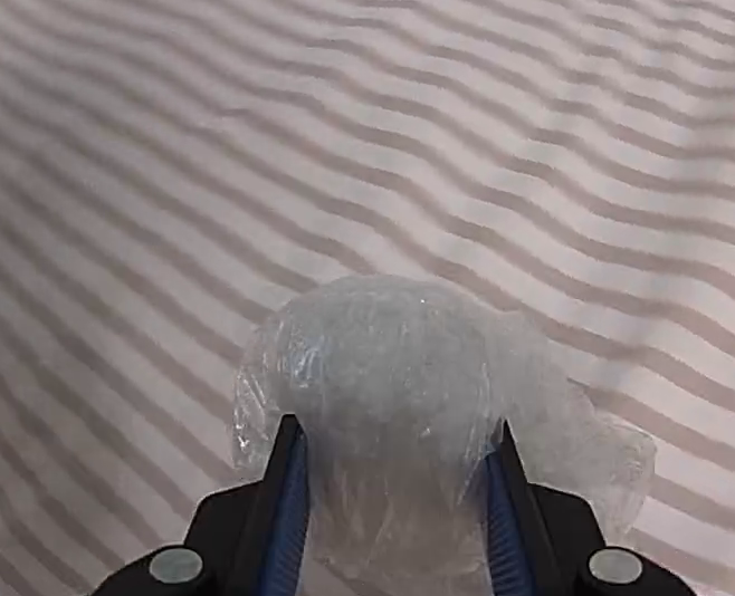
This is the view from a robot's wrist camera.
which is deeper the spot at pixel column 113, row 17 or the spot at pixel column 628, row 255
spot at pixel column 113, row 17
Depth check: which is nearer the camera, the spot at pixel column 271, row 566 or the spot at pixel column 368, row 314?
spot at pixel column 271, row 566
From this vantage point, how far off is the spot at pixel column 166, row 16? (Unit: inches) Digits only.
16.3
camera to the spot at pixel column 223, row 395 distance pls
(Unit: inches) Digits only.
11.9
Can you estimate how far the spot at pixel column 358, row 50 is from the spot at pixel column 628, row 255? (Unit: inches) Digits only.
7.6
